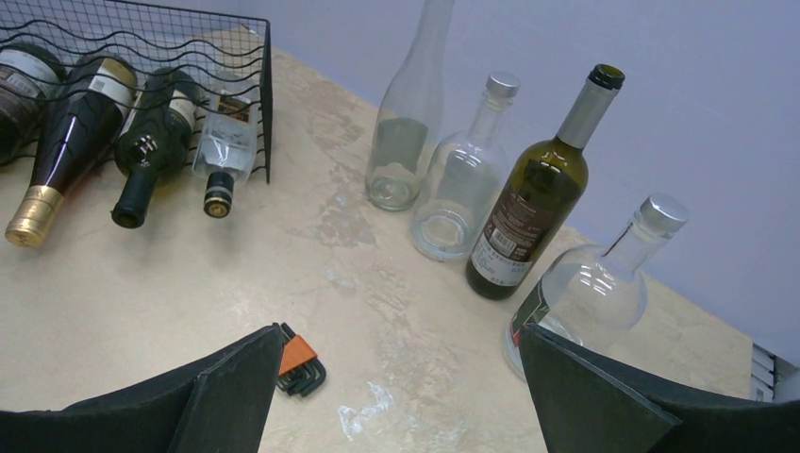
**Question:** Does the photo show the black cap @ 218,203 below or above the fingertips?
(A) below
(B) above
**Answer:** (B)

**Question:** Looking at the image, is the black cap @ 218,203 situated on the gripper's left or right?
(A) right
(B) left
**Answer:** (B)

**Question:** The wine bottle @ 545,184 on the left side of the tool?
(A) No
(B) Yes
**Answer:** (A)

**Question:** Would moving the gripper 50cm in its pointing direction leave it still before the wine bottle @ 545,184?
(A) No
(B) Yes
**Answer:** (A)

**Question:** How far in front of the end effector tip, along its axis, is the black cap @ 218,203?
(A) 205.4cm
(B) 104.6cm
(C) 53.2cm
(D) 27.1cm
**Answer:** (D)

